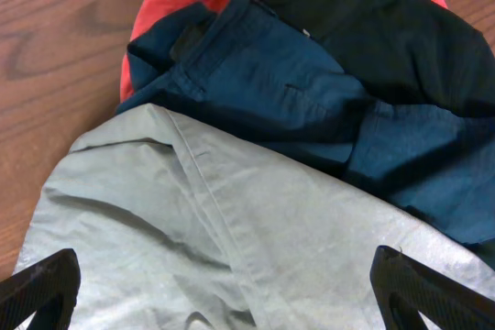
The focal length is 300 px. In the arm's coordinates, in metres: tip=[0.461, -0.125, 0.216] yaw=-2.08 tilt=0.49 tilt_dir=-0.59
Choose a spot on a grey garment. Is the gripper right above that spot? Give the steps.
Grey garment: at (224, 239)
Spot straight below the gripper: (215, 221)
Gap right in the image ≈ 0.006 m
Gap up in the image ≈ -0.014 m
Image right, in the arm's axes = (cos(yaw), sin(yaw)) = (cos(-2.08), sin(-2.08)) = (-0.487, -0.873)
Image up, in the arm's axes = (-sin(yaw), cos(yaw)) = (0.873, -0.487)
Move = gap right · image right + gap up · image up = 0.006 · (-0.487, -0.873) + (-0.014) · (0.873, -0.487) = (-0.015, 0.002) m
Target = tip + move = (0.461, -0.125) + (-0.015, 0.002) = (0.446, -0.123) m
Distance to move = √((-0.015)² + 0.002²) = 0.015 m
Lined up (within 0.02 m)? 0.015 < 0.02, so yes
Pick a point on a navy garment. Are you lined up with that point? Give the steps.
Navy garment: at (257, 82)
Spot straight below the gripper: (215, 221)
Gap right in the image ≈ 0.038 m
Gap up in the image ≈ 0.123 m
Image right, in the arm's axes = (cos(yaw), sin(yaw)) = (cos(-2.08), sin(-2.08)) = (-0.487, -0.873)
Image up, in the arm's axes = (-sin(yaw), cos(yaw)) = (0.873, -0.487)
Move = gap right · image right + gap up · image up = 0.038 · (-0.487, -0.873) + 0.123 · (0.873, -0.487) = (0.089, -0.093) m
Target = tip + move = (0.461, -0.125) + (0.089, -0.093) = (0.550, -0.218) m
Distance to move = √(0.089² + (-0.093)²) = 0.129 m
Lined up (within 0.02 m)? 0.129 ≥ 0.02, so no
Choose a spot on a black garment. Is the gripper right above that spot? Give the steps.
Black garment: at (420, 59)
Spot straight below the gripper: (215, 221)
Gap right in the image ≈ 0.221 m
Gap up in the image ≈ 0.165 m
Image right, in the arm's axes = (cos(yaw), sin(yaw)) = (cos(-2.08), sin(-2.08)) = (-0.487, -0.873)
Image up, in the arm's axes = (-sin(yaw), cos(yaw)) = (0.873, -0.487)
Move = gap right · image right + gap up · image up = 0.221 · (-0.487, -0.873) + 0.165 · (0.873, -0.487) = (0.036, -0.273) m
Target = tip + move = (0.461, -0.125) + (0.036, -0.273) = (0.497, -0.398) m
Distance to move = √(0.036² + (-0.273)²) = 0.275 m
Lined up (within 0.02 m)? 0.275 ≥ 0.02, so no
